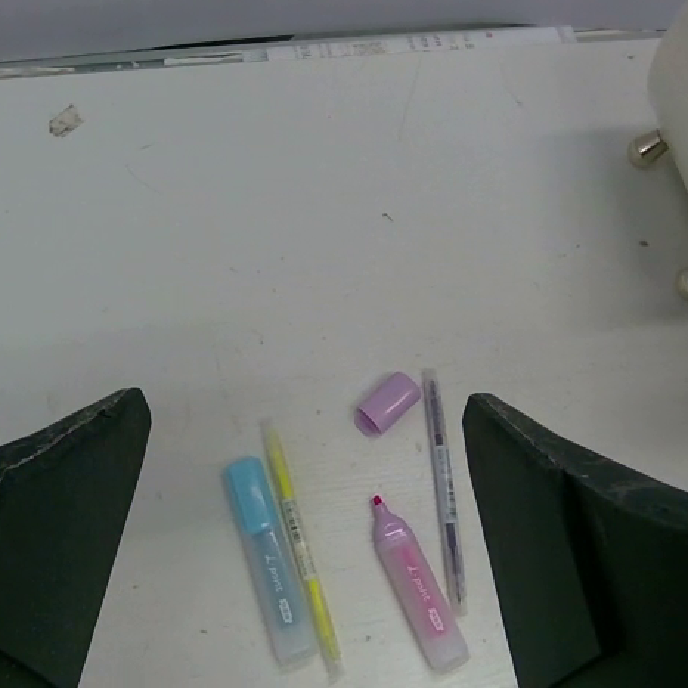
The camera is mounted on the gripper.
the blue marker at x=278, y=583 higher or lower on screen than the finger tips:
lower
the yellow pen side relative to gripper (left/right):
left
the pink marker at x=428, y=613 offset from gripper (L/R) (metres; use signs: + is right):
+0.07
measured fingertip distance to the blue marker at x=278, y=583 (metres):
0.22
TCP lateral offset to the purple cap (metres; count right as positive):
+0.05
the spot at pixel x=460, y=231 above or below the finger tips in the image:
above
